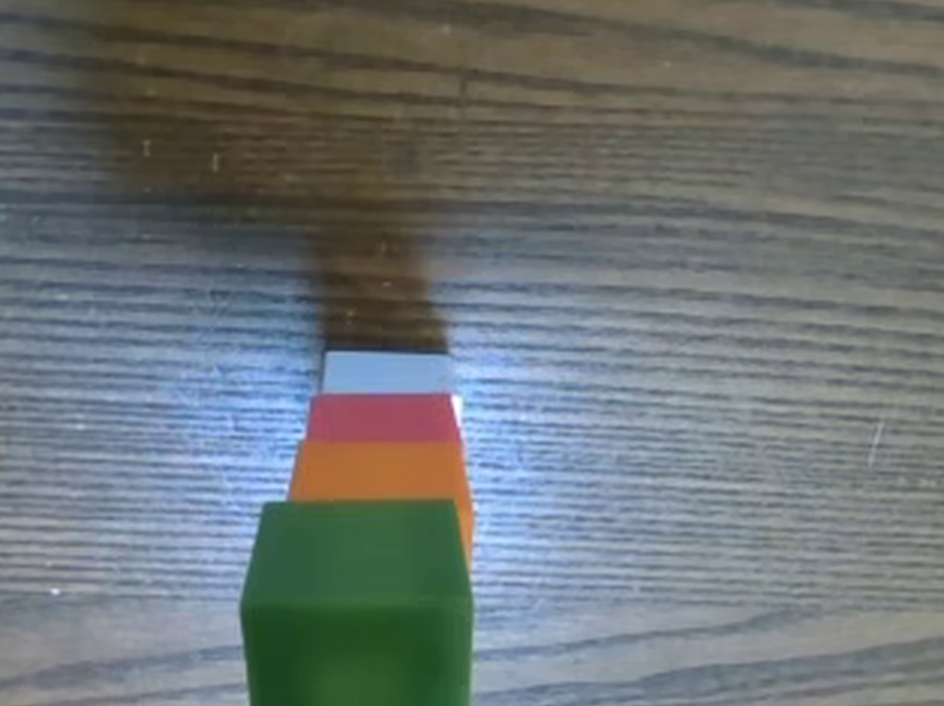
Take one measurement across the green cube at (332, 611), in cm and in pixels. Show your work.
True size ≈ 2.6 cm
Edge pixels: (242, 611), (470, 611)
Apparent size = 470 - 242 = 228 px
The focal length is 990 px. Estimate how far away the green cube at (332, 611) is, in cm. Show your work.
Depth = focal length * true size / apparent size = 990 * 2.6 / 228 = 11.3 cm
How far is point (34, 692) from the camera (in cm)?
23.7
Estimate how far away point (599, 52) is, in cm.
18.0
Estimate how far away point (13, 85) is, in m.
0.18
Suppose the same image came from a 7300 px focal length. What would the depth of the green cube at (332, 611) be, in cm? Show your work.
Depth = focal length * true size / apparent size = 7300 * 2.6 / 228 = 83.2 cm
